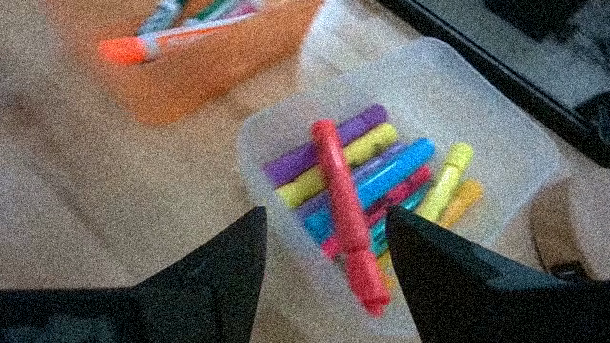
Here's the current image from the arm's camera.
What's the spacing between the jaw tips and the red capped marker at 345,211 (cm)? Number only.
6.2
